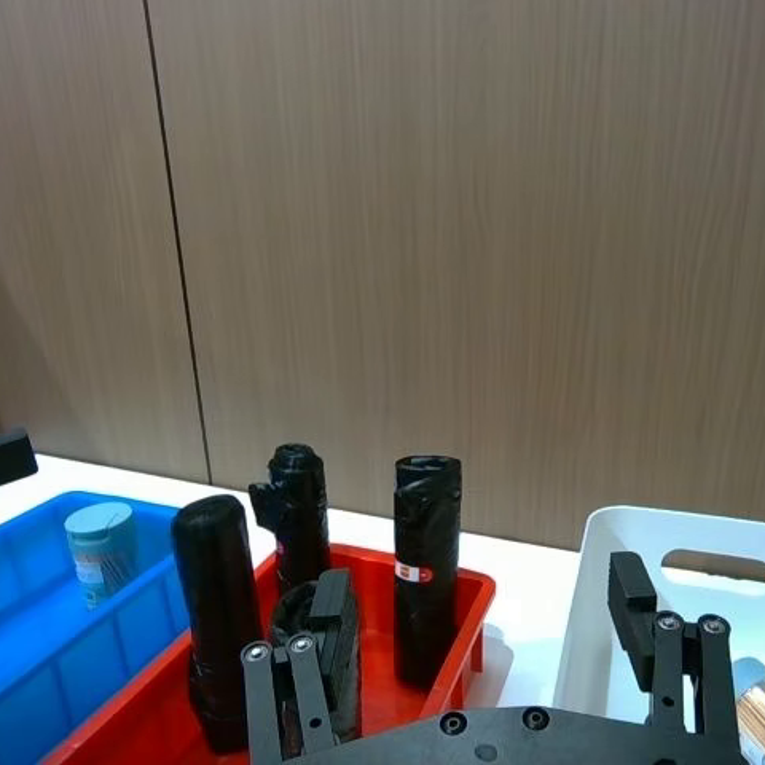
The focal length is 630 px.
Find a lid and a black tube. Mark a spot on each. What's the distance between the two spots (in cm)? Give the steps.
Lid: at (93, 521), depth ≈ 50.0 cm
Black tube: at (429, 482), depth ≈ 41.2 cm
Difference in the image plane ≈ 27.9 cm
Depth difference = 50.0 − 41.2 = 8.8 cm
Distance = √(difference in the image plane² + depth difference²) = √(27.9² + 8.8²) = 29.3 cm
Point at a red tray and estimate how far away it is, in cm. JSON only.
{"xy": [145, 724], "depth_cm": 35.9}
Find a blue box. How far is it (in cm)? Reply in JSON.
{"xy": [43, 660], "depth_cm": 37.6}
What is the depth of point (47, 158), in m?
0.668
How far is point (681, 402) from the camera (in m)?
0.547
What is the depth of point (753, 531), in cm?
44.9
